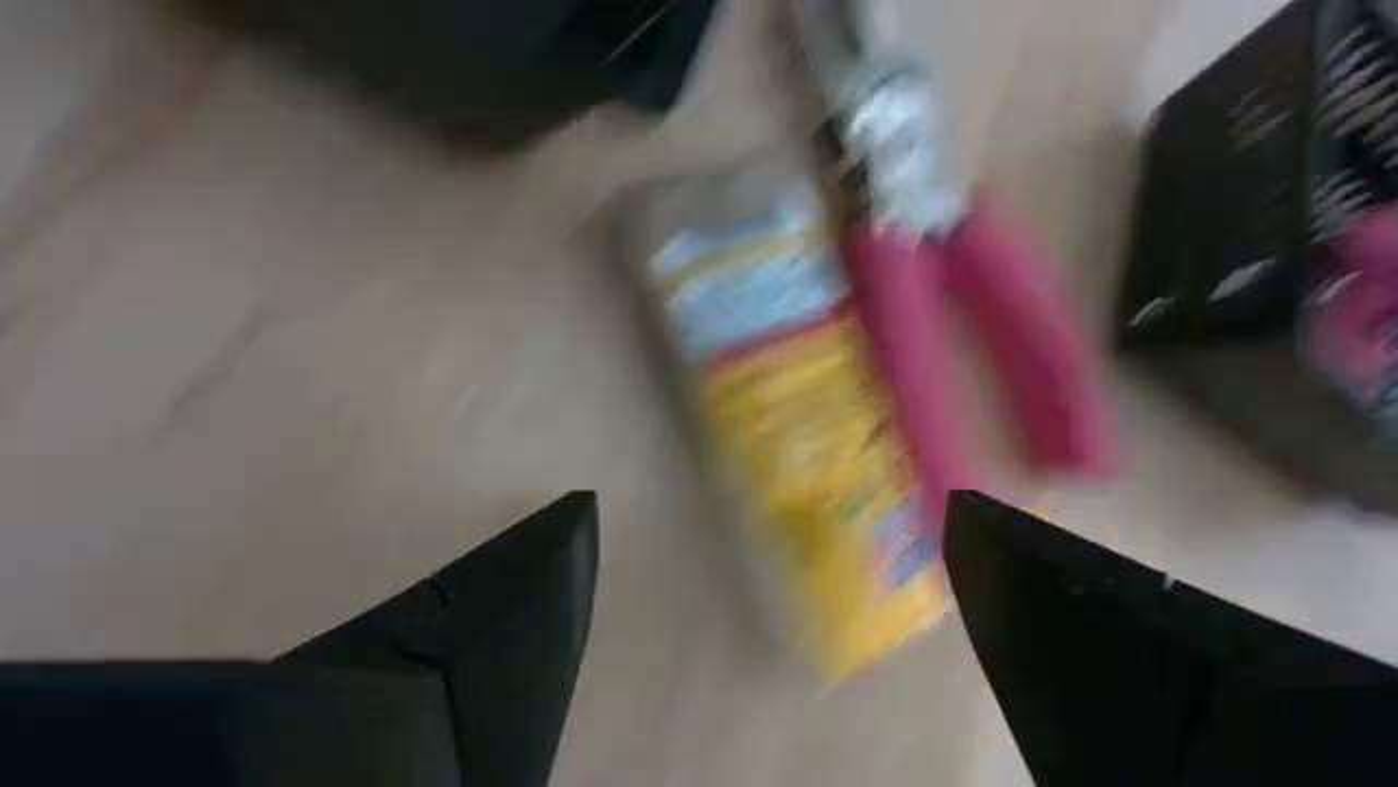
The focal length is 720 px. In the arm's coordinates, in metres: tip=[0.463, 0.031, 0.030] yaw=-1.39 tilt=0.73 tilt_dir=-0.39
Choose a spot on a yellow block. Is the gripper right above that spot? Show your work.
Yellow block: pixel (798, 427)
Where the gripper would land: (695, 526)
Error right in the picture ≈ 0.011 m
Error up in the picture ≈ 0.017 m
Picture right, in the arm's axes = (cos(yaw), sin(yaw)) = (cos(-1.39), sin(-1.39)) = (0.180, -0.984)
Picture up, in the arm's axes = (-sin(yaw), cos(yaw)) = (0.984, 0.180)
Move = error right × picture right + error up × picture up = 0.011 × (0.180, -0.984) + 0.017 × (0.984, 0.180) = (0.019, -0.008) m
Target = tip + move = (0.463, 0.031) + (0.019, -0.008) = (0.482, 0.023) m
Length of the move = √(0.019² + (-0.008)²) = 0.021 m
Lined up (within 0.02 m)? 0.021 ≥ 0.02, so no
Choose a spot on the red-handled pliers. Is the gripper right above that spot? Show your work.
Red-handled pliers: pixel (1023, 329)
Where the gripper would land: (695, 526)
Error right in the picture ≈ 0.076 m
Error up in the picture ≈ 0.046 m
Picture right, in the arm's axes = (cos(yaw), sin(yaw)) = (cos(-1.39), sin(-1.39)) = (0.180, -0.984)
Picture up, in the arm's axes = (-sin(yaw), cos(yaw)) = (0.984, 0.180)
Move = error right × picture right + error up × picture up = 0.076 × (0.180, -0.984) + 0.046 × (0.984, 0.180) = (0.059, -0.067) m
Target = tip + move = (0.463, 0.031) + (0.059, -0.067) = (0.522, -0.036) m
Length of the move = √(0.059² + (-0.067)²) = 0.089 m
Lined up (within 0.02 m)? 0.089 ≥ 0.02, so no
